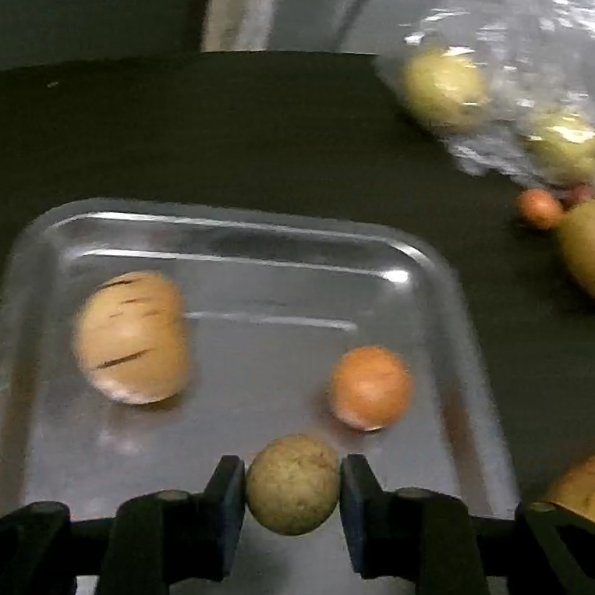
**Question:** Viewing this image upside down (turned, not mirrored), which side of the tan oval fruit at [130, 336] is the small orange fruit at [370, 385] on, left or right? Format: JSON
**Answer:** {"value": "left"}

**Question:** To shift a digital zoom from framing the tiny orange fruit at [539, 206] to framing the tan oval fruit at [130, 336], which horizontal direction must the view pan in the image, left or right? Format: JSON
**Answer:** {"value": "left"}

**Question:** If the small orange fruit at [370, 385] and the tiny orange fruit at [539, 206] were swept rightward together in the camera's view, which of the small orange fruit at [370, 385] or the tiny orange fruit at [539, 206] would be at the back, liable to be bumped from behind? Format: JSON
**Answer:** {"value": "the small orange fruit"}

